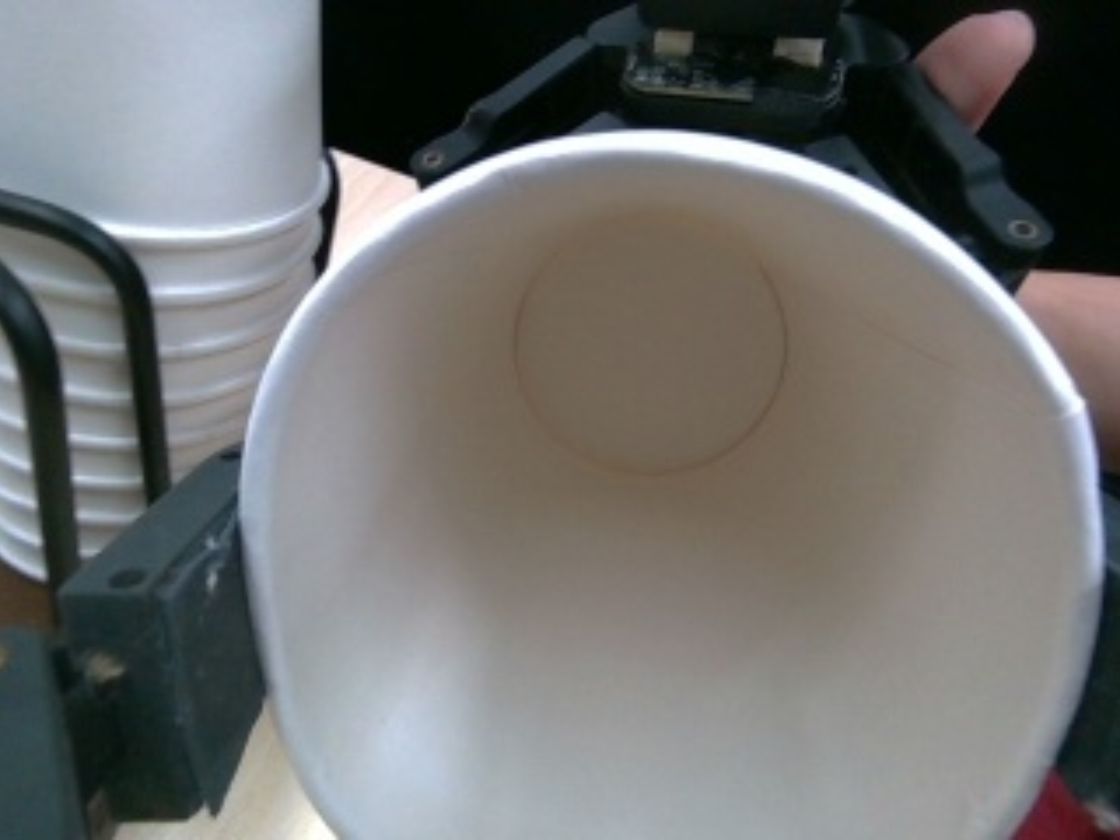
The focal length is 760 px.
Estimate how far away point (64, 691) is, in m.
0.062
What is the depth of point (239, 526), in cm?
7.5
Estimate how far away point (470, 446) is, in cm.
12.3
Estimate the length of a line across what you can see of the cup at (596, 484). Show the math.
Actual size ≈ 7.7 cm
Edge pixels: (243, 484), (1097, 484)
Size in pixels = 1097 - 243 = 854 px
